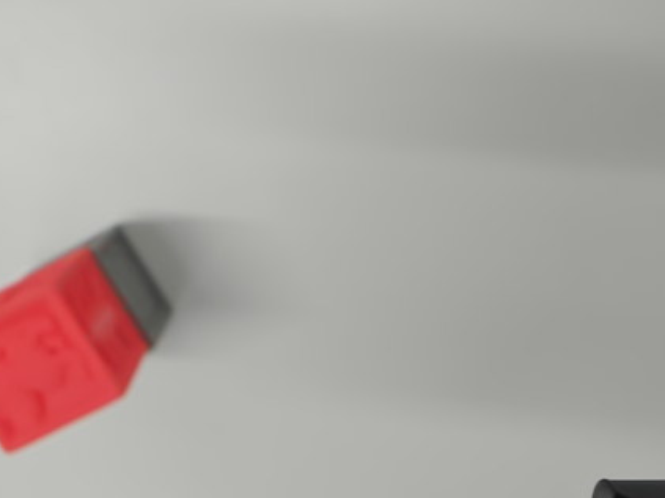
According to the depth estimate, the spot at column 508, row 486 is 17 in from the camera.
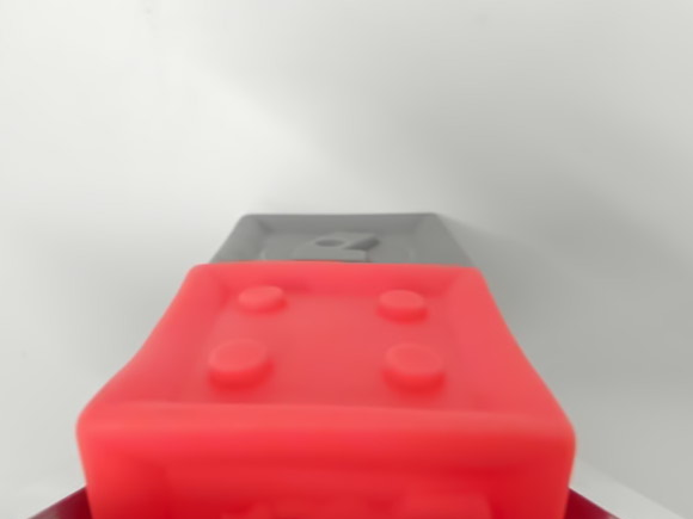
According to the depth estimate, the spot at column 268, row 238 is 6 in from the camera.
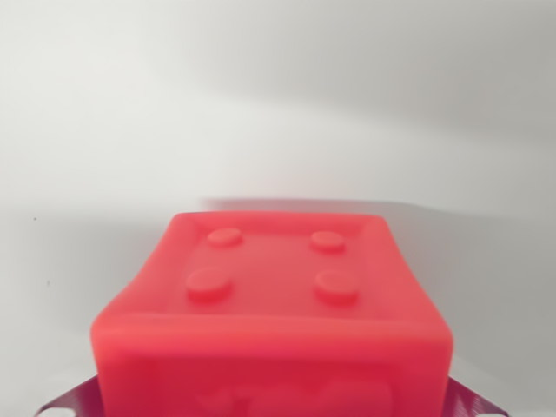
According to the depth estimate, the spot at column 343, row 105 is 5 in from the camera.
